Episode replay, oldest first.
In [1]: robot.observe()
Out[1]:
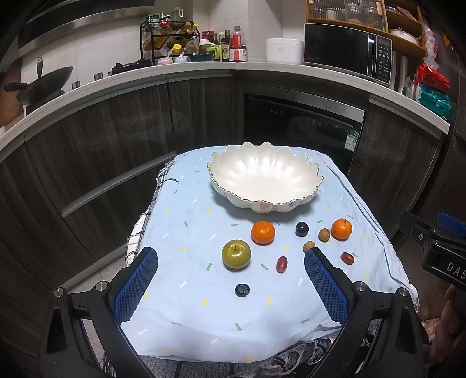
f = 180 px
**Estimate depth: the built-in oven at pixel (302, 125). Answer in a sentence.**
The built-in oven at pixel (302, 125) sits 66.1 cm from the camera.

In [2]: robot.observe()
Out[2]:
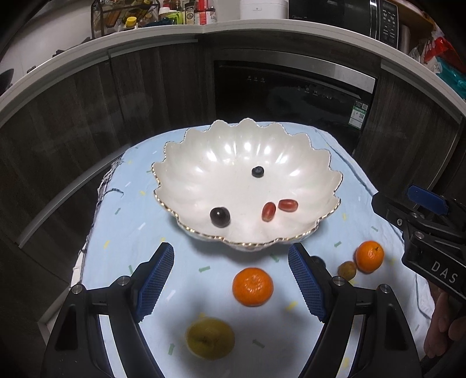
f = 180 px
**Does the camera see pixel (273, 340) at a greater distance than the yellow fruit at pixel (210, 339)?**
yes

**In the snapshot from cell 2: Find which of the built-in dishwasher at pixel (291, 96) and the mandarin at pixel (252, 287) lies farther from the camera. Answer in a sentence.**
Of the built-in dishwasher at pixel (291, 96) and the mandarin at pixel (252, 287), the one with the larger depth is the built-in dishwasher.

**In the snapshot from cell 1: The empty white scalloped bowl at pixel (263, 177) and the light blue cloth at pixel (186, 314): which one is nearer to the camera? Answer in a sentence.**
The empty white scalloped bowl at pixel (263, 177) and the light blue cloth at pixel (186, 314) differ in depth, and the closer of them is the light blue cloth.

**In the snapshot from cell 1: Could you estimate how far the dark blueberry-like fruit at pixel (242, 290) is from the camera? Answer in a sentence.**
The range from the camera to the dark blueberry-like fruit at pixel (242, 290) is 24.4 cm.

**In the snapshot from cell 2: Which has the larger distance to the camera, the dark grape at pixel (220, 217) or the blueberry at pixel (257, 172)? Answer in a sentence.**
From the camera's viewpoint, the farther of the dark grape at pixel (220, 217) and the blueberry at pixel (257, 172) is the blueberry.

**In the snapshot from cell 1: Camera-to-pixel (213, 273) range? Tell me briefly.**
The camera sees pixel (213, 273) at a depth of 27.9 cm.

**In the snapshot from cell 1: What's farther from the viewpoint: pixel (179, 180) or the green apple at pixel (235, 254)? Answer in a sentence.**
Ranking pixel (179, 180) and the green apple at pixel (235, 254) by depth, the farther comes out as pixel (179, 180).

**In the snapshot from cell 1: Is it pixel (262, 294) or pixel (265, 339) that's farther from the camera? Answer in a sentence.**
Given pixel (262, 294) and pixel (265, 339), the farther one from the lens is pixel (262, 294).

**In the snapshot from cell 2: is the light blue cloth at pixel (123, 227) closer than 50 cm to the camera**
yes

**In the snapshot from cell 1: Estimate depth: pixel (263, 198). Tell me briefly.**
In camera coordinates, pixel (263, 198) has a depth of 42.1 cm.

